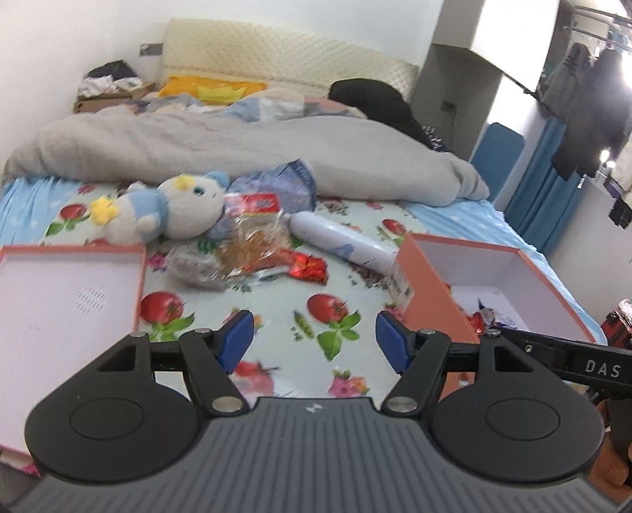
Query: Depth reading at the blue bag near (284, 184) (centimeters)? A rough figure will do. Format: JSON
Result: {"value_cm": 60}
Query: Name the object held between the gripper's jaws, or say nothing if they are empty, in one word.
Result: Nothing
Query: Compute the depth of the plush toy near (170, 209) in camera coordinates. Give it in centimeters. A rough figure will do. Format: JSON
Result: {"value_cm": 45}
Query: Could you estimate how far the red wrapper near (308, 267) is from the camera (centimeters)? A rough figure will do. Format: JSON
Result: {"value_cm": 52}
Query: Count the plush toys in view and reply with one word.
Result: One
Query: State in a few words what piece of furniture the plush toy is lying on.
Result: A bed
Query: which one closer to camera, the pink box lid near (140, 284) or the white cylinder bottle near (344, 239)? Format: JSON
Result: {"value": "pink box lid"}
